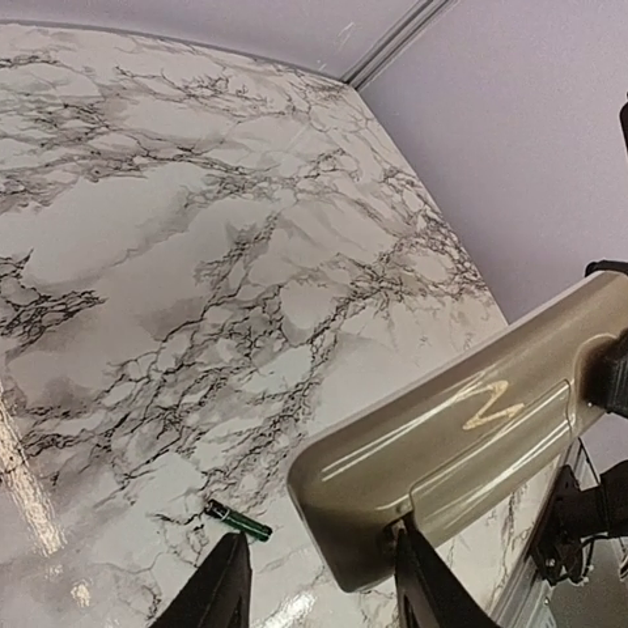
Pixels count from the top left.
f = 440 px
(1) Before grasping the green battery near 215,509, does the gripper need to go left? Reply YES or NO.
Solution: YES
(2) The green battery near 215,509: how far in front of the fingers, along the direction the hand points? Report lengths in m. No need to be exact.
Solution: 0.11 m
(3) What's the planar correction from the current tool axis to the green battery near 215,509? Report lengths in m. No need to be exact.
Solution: left by 0.06 m; down by 0.11 m
